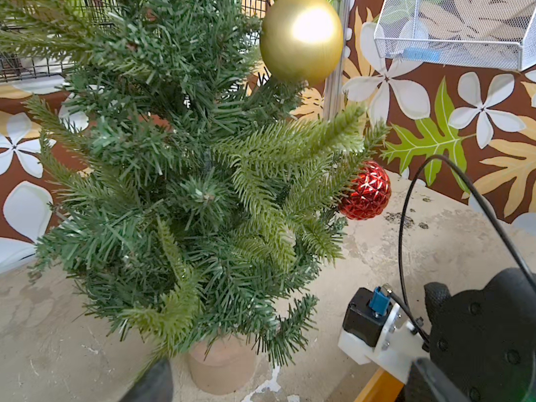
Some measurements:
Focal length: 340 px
### From the wrist camera view, how far is the gold ornament from the fingertips? Answer in inches. Number only.
7.3

### Let me know the depth of the red bauble located at <365, 201>. Answer in inches. Number only.
11.9

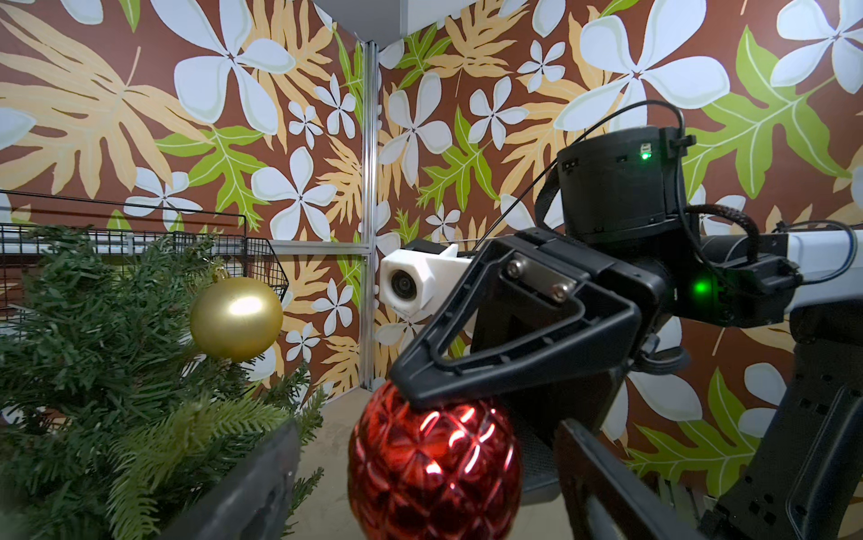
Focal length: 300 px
### From the wrist camera view, how far is the faceted red ornament located at <433, 462> from the fingertips? Answer in inches. Number only.
0.6

### Let me know the depth of the shiny gold ornament located at <235, 319>. Answer in inches. Number only.
8.0

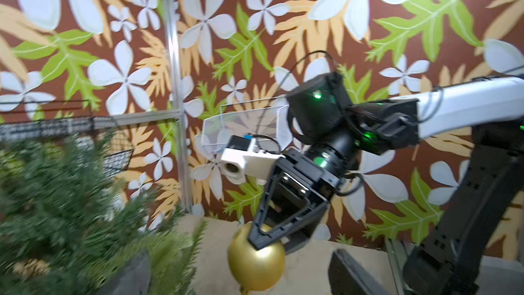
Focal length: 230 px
### From the wrist camera view, how far is the shiny gold ornament located at <257, 268> from the fingertips? Answer in inches. Number only.
5.0

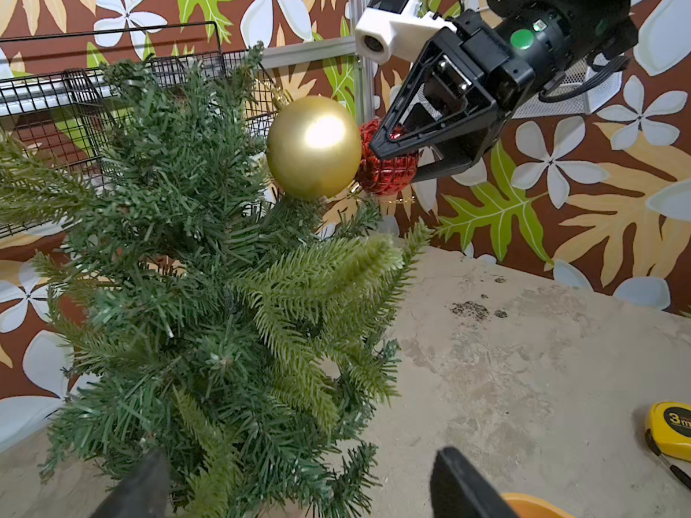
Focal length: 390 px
### From the wrist camera view, how far is the shiny gold ornament located at <314, 145> from the fingertips? Answer in inches. Number only.
6.2

